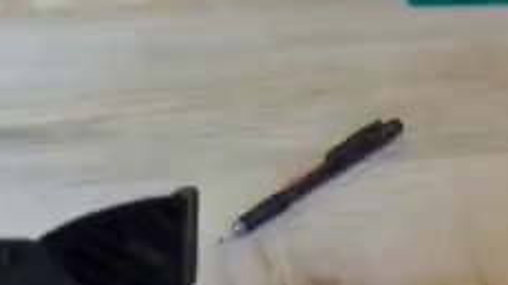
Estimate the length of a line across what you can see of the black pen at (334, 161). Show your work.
Real size ≈ 13.2 cm
Edges: (230, 230), (399, 120)
Size in pixels = √((399 - 230)² + (230 - 120)²) = 202 px
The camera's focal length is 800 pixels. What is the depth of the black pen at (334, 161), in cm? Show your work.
Distance from the camera = focal length · real size / size in pixels = 800 · 13.2 / 202 = 52.3 cm
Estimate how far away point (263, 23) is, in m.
0.56
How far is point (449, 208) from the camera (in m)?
0.50
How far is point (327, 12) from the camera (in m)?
0.57
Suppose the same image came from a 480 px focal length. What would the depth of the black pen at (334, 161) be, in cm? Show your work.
Distance from the camera = focal length · real size / size in pixels = 480 · 13.2 / 202 = 31.4 cm
